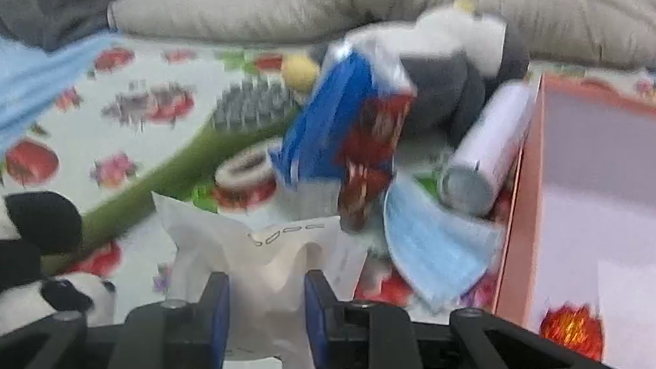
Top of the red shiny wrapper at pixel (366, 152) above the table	9.8cm
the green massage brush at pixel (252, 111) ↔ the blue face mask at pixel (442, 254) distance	24.6cm
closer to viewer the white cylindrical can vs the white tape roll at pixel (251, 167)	The white cylindrical can
